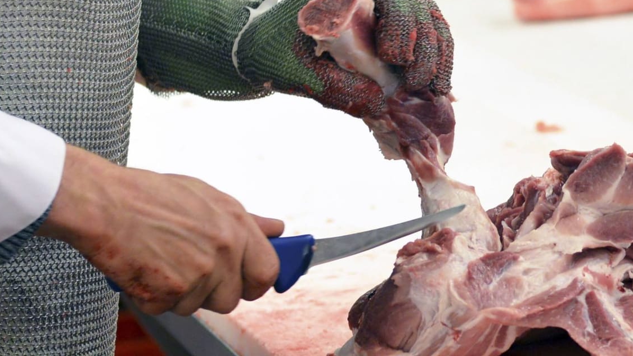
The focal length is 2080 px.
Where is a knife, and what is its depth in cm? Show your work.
Location: (336, 246)
Endpoints: (113, 288), (463, 207)
Size in pixels = √((463 − 113)² + (288 − 207)²) = 359 px
Actual size ≈ 23.7 cm
Depth = focal length × actual size / size in pixels = 2080 × 23.7 / 359 = 137.3 cm
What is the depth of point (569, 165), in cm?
150.5
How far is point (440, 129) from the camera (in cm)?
150.5
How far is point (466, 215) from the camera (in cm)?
148.8
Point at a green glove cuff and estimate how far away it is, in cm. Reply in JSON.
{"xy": [194, 30], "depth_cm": 161.3}
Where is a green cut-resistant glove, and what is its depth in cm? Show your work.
Location: (276, 37)
Endpoints: (140, 27), (451, 53)
Size in pixels = √((451 − 140)² + (53 − 27)²) = 312 px
Actual size ≈ 23.3 cm
Depth = focal length × actual size / size in pixels = 2080 × 23.3 / 312 = 155.3 cm
